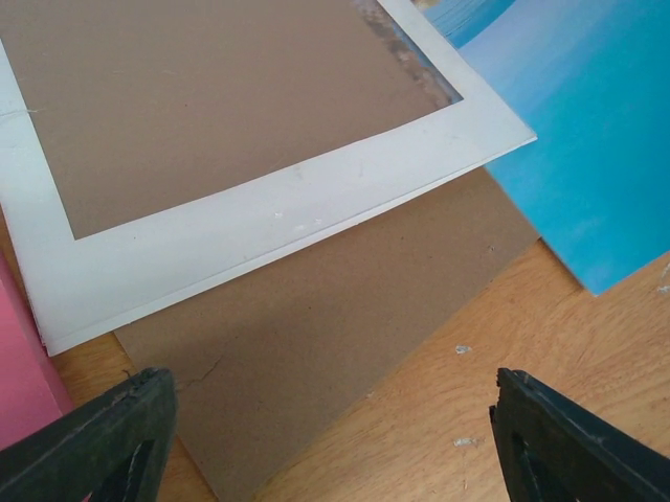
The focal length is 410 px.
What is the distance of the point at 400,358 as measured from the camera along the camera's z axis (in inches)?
8.18

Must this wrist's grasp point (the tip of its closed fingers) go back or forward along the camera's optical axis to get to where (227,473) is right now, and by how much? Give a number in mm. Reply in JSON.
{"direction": "forward", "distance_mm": 76}

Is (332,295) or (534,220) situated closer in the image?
(332,295)

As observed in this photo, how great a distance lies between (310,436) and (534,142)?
0.24 meters

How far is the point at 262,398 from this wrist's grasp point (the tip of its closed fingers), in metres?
0.10

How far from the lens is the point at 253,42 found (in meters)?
0.28

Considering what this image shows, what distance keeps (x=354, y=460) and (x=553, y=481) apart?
0.406 ft

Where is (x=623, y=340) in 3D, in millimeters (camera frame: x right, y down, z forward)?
(174, 55, 242)

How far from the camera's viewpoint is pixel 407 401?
0.659ft

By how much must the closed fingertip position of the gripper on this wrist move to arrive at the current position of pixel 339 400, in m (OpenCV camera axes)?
(0.003, 0.038, 0.098)

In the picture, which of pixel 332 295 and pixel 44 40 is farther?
pixel 44 40

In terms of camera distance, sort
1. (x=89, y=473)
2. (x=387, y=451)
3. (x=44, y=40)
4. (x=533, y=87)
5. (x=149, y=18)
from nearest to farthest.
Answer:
1. (x=89, y=473)
2. (x=387, y=451)
3. (x=44, y=40)
4. (x=149, y=18)
5. (x=533, y=87)

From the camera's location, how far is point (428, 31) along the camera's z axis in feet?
1.07

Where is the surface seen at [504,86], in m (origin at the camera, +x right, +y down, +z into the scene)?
(0.131, -0.123, 0.308)

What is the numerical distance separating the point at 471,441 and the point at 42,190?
0.25 meters

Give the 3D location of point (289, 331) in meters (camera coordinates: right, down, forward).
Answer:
(-0.021, 0.041, 0.202)

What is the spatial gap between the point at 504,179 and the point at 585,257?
7.0 cm

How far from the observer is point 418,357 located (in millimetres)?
212

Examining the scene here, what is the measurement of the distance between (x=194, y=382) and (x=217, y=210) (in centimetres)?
8.9

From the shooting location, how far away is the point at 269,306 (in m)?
0.20

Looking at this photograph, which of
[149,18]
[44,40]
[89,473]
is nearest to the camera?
[89,473]

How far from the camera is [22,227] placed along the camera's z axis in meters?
0.20

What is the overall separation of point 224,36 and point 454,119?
6.67 inches

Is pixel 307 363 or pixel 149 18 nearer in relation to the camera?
pixel 307 363

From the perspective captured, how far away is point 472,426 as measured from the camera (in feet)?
0.66

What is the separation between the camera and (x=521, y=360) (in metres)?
0.22

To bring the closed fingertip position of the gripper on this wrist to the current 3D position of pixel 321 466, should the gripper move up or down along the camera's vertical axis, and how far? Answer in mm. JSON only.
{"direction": "down", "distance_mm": 63}
